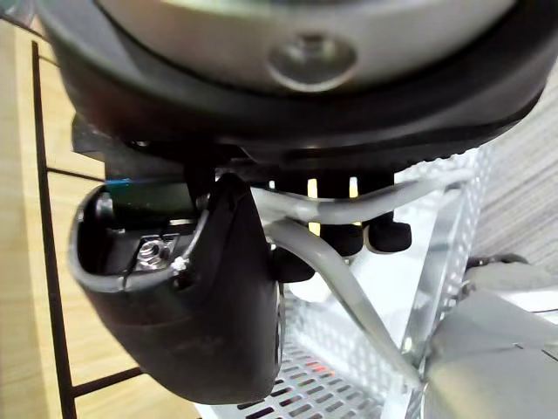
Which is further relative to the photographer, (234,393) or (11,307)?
(11,307)

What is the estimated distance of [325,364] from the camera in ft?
1.145

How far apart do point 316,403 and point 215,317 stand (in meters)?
0.261

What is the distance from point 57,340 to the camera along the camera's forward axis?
37.7cm

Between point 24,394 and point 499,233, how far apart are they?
78.3 centimetres

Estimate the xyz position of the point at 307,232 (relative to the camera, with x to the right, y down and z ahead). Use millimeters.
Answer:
(8, 6, 96)

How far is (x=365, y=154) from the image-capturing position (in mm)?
68

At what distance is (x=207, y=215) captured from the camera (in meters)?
0.059

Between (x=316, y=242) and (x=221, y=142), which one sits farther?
(x=316, y=242)

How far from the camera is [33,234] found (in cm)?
42.5

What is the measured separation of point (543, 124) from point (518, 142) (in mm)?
51

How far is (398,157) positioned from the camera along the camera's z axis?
0.073 m

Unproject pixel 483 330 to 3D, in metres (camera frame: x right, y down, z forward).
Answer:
(0.144, 0.084, 0.193)

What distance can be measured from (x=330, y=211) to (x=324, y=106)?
0.052 metres

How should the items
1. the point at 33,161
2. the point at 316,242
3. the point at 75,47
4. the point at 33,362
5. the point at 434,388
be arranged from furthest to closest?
1. the point at 33,161
2. the point at 33,362
3. the point at 434,388
4. the point at 316,242
5. the point at 75,47

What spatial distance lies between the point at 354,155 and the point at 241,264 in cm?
4.1

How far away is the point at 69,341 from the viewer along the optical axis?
388mm

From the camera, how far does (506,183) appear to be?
50.9 cm

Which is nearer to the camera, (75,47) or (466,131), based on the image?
(75,47)

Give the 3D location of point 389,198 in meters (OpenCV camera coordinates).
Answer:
(0.042, -0.007, 0.107)

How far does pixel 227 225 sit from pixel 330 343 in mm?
348

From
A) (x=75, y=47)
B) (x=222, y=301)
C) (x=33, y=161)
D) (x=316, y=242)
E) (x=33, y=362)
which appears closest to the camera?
(x=75, y=47)

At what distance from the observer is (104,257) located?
0.197ft
